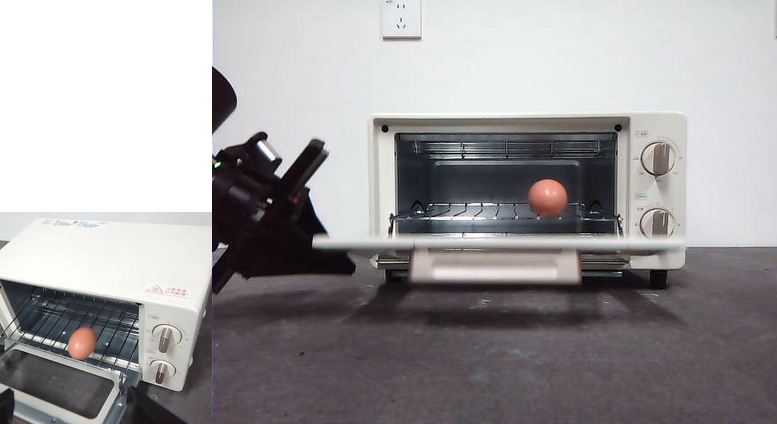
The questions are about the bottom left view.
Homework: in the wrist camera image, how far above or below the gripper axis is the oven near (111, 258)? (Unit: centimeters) 3.2 up
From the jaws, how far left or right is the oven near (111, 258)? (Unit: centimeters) 6.4 to the right
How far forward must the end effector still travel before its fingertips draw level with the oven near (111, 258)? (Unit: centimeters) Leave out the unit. 31.0
